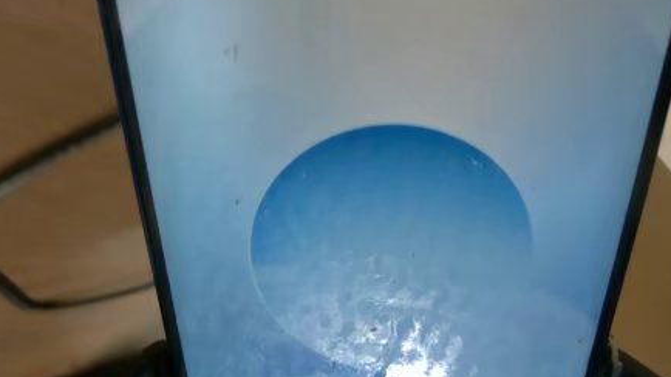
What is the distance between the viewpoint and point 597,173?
0.071m

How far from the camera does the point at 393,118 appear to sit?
71 mm

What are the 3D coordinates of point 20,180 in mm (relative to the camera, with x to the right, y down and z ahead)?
(-112, -3, 193)

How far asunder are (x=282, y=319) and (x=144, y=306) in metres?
0.376

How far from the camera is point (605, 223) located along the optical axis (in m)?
0.074

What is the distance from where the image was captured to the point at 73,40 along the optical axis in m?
0.150

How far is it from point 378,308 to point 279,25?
0.046 metres

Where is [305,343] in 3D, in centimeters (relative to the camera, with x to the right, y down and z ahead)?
(-0.5, 2.7, 8.6)

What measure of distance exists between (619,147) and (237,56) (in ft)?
0.183

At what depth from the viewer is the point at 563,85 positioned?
0.219ft

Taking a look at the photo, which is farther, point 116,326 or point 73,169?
point 116,326

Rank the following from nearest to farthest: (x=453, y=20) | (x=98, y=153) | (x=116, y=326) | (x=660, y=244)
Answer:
(x=453, y=20)
(x=98, y=153)
(x=116, y=326)
(x=660, y=244)

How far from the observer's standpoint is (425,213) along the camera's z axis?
76mm

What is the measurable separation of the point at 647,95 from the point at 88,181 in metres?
0.210

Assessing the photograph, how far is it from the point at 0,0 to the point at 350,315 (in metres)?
0.115

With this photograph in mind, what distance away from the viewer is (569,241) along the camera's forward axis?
75 millimetres

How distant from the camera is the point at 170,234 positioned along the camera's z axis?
81 mm

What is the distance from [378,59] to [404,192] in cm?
2.0

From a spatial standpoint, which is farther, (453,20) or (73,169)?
(73,169)

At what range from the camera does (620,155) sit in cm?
7.0

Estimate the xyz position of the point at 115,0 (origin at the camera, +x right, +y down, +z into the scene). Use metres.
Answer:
(-0.029, -0.025, 0.070)

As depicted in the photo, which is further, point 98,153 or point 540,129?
point 98,153

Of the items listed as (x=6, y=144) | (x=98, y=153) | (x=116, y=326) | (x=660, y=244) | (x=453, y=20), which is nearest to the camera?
(x=453, y=20)
